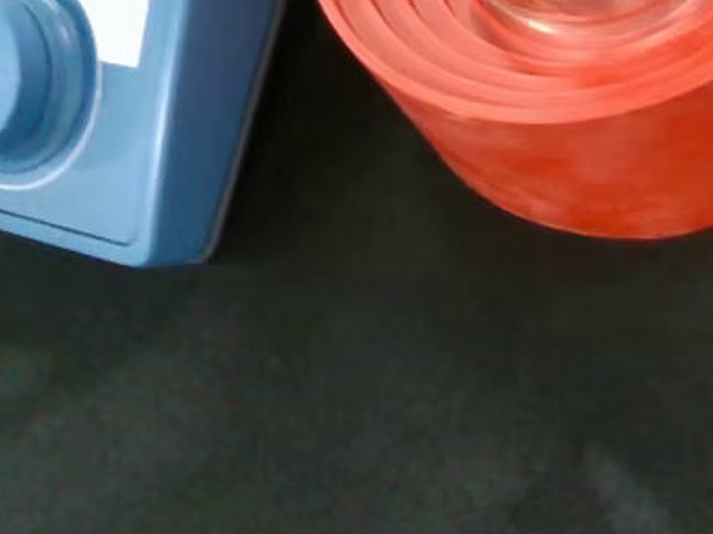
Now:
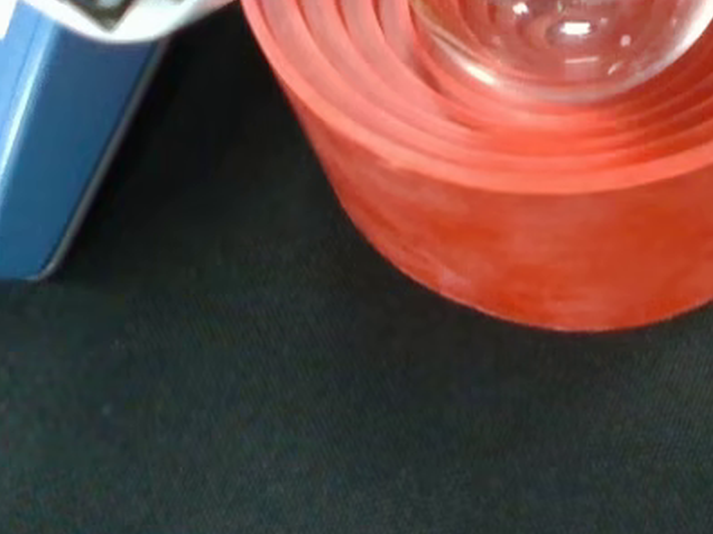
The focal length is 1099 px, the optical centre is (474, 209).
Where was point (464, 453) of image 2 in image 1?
[575, 357]
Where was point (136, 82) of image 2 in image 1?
[253, 80]
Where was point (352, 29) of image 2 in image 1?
[420, 7]
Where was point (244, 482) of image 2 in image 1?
[393, 406]
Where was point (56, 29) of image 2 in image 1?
[176, 50]
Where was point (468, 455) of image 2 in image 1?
[579, 358]
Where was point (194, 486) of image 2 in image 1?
[352, 414]
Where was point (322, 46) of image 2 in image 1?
[391, 23]
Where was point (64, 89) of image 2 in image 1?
[191, 97]
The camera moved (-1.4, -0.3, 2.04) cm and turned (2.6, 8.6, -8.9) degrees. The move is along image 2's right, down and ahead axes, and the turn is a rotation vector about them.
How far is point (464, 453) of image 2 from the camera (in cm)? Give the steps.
Same point in image 1: (575, 357)
Lens distortion: small
Corrected for the turn = (575, 357) rotated by (-2.6, -8.6, 8.9) degrees = (382, 409)
Parallax in x = 382 - 464 = -82 px
Pixels from centre = 382 - 474 = -92 px
Depth = (focal length × move right - pixels from centre × move ahead) / parallax = (1099 × (-1.4) - (-92) × 2.04) / (-82) = (-1538.6 - (-187.68)) / (-82) = -1350.92 / (-82) = 16.5 cm
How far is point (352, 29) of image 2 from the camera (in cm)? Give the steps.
Same point in image 1: (420, 7)
Lens distortion: small
Corrected for the turn = (420, 7) rotated by (-2.6, -8.6, 8.9) degrees = (282, 36)
Parallax in x = 282 - 352 = -70 px
Pixels from centre = 282 - 474 = -192 px
Depth = (focal length × move right - pixels from centre × move ahead) / parallax = (1099 × (-1.4) - (-192) × 2.04) / (-70) = (-1538.6 - (-391.68)) / (-70) = -1146.92 / (-70) = 16.4 cm
